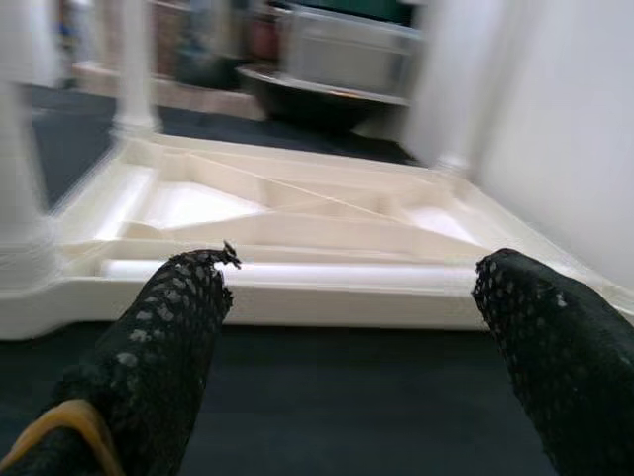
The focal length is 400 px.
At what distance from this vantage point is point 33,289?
0.742ft

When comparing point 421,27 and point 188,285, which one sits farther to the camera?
point 421,27

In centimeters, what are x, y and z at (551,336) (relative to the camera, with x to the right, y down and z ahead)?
(4.3, 2.0, 7.3)

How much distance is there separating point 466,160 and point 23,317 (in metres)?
0.581

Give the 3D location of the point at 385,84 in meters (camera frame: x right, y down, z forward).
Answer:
(0.150, -0.301, 0.844)

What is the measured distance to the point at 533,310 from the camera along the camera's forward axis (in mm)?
78

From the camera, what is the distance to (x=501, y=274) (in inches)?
3.55

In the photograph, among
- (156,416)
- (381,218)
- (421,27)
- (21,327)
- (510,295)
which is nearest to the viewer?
(156,416)

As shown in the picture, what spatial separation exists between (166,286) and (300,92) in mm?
816

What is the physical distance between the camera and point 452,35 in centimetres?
73.5

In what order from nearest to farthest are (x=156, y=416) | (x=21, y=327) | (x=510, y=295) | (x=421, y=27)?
1. (x=156, y=416)
2. (x=510, y=295)
3. (x=21, y=327)
4. (x=421, y=27)

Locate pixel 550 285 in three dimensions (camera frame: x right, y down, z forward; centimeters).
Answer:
(4.5, 1.1, 7.7)

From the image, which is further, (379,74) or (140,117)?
(379,74)

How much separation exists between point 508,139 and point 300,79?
441 mm

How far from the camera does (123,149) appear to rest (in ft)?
1.578

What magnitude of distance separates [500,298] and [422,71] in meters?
0.824

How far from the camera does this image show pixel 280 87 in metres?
0.848

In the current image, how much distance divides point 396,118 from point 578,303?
0.873 meters

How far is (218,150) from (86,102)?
440 millimetres

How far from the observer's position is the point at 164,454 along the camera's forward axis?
0.064m

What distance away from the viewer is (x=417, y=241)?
0.381 metres

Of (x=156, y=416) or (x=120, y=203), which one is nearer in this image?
(x=156, y=416)

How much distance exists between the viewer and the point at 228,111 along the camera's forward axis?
1134 mm
